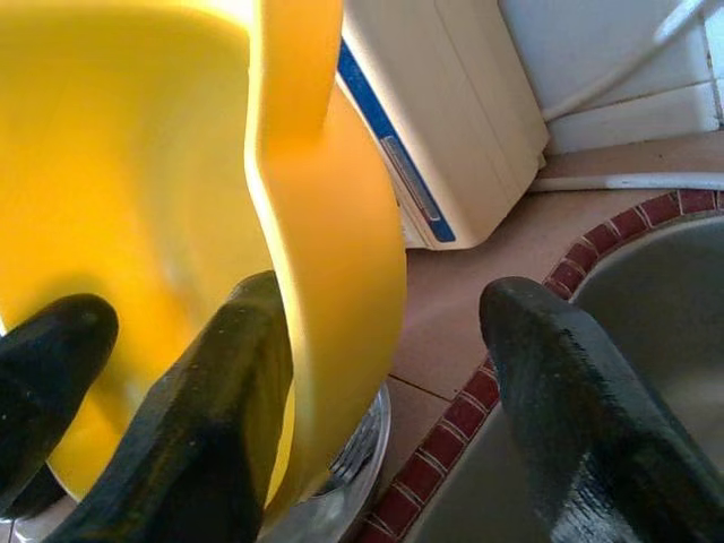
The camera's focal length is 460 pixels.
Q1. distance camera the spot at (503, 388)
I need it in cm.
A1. 9

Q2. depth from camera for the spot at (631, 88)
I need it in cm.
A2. 33

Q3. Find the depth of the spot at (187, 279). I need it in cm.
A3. 15

